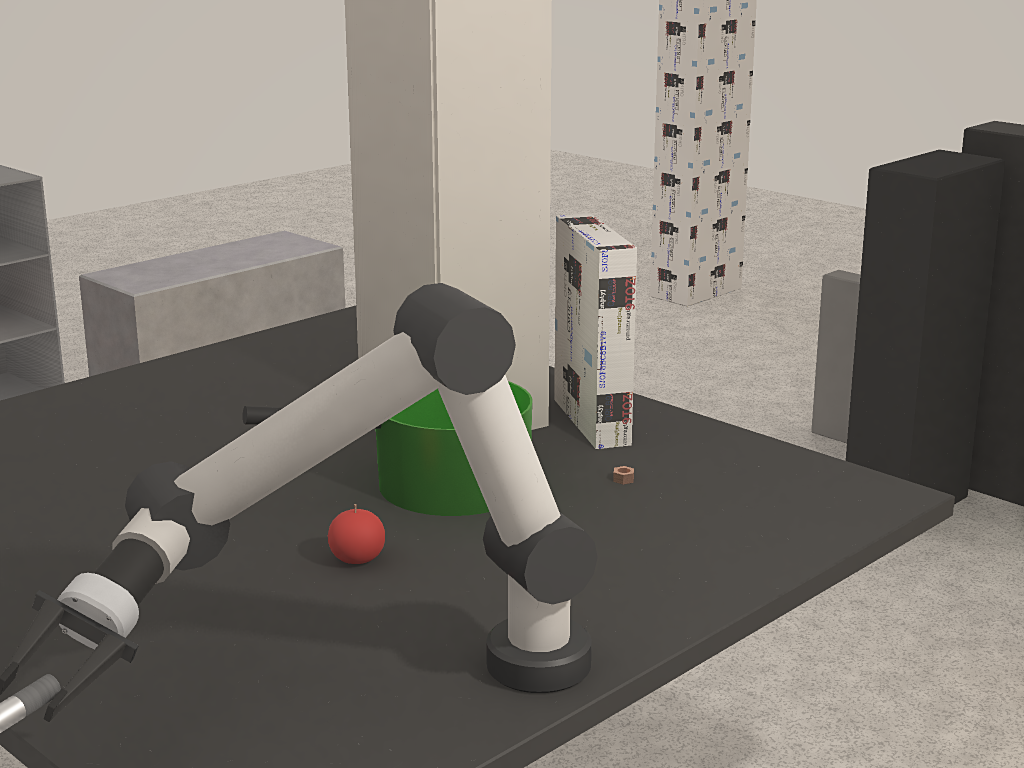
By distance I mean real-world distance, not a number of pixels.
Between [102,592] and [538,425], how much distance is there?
89.2 cm

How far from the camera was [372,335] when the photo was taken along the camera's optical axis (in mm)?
2150

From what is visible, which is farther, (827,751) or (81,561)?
(827,751)

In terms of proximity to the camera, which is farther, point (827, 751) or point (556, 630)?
point (827, 751)

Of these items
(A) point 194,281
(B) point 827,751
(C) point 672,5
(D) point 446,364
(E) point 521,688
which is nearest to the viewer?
(D) point 446,364

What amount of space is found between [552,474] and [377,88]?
562 millimetres

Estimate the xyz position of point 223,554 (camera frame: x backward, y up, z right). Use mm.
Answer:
(-1745, -198, -335)

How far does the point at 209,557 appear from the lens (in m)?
1.45

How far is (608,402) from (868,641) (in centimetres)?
130.6

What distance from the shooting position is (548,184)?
2006 millimetres

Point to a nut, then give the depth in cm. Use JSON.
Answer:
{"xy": [623, 475], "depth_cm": 192.8}

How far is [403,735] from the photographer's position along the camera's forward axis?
4.569 feet

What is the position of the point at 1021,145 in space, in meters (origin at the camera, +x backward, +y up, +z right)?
(-3.461, 0.549, 1.174)

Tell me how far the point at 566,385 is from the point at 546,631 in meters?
0.73

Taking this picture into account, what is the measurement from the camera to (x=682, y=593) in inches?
65.10

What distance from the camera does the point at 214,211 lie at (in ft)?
21.73

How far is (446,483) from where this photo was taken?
5.996 ft

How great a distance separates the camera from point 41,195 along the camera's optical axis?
128.47 inches
